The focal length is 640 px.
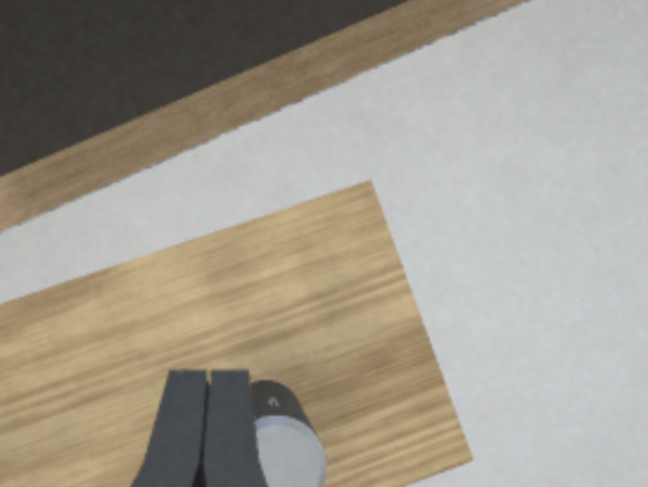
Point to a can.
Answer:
(288, 450)

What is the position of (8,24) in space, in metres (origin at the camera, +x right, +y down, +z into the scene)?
(-0.399, -0.276, 0.755)

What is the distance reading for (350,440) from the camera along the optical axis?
486mm

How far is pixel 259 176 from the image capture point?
48.8 cm

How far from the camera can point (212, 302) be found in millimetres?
477

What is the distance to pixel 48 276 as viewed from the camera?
0.462m

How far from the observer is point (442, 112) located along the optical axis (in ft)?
1.678

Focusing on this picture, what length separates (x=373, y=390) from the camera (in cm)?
49.0

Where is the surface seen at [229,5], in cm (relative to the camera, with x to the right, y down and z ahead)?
(-15.7, -39.2, 101.5)

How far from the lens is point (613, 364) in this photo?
0.518 metres

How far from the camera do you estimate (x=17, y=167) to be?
129.9cm
